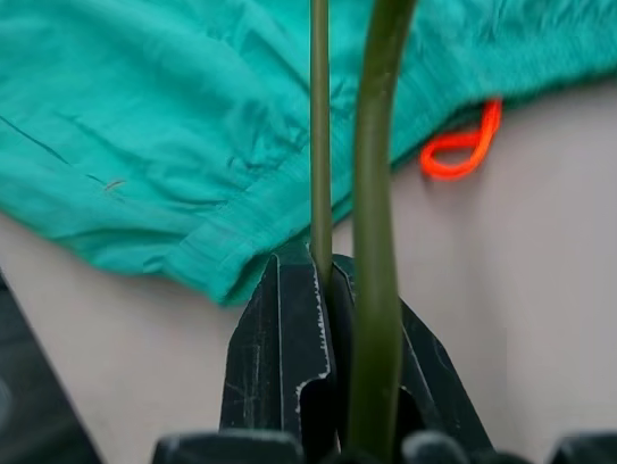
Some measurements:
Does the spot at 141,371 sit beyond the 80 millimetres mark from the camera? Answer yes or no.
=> Yes
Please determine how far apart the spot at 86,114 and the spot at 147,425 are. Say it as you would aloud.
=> One hundred twenty-five millimetres
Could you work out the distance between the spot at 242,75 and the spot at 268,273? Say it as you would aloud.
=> One hundred twenty-four millimetres
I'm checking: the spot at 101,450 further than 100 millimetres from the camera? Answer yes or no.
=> Yes
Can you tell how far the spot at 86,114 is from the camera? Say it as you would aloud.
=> One hundred eighty-one millimetres
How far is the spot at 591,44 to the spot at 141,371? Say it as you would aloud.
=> Two hundred fifteen millimetres
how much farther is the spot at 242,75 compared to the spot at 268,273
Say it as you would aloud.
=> One hundred millimetres
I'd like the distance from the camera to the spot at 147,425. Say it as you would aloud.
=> One hundred fifty millimetres
